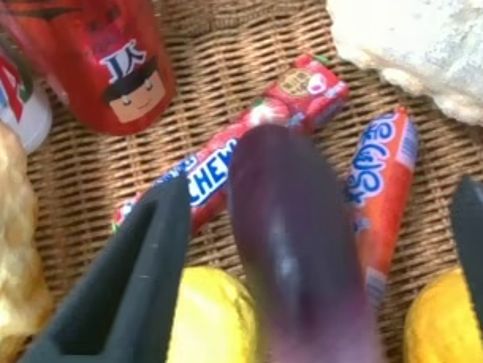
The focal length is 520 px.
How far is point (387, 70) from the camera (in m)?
0.252
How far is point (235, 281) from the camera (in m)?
0.202
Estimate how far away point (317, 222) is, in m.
0.195
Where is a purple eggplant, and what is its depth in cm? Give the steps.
Pixel: (287, 203)
Opposite edges: (261, 325), (365, 299)
Span in the image = √((365 − 261)² + (325 − 299)²) = 107 px
Actual span ≈ 3.9 cm
Depth = focal length × actual span ÷ span in the image = 520 × 3.9 ÷ 107 = 19.0 cm
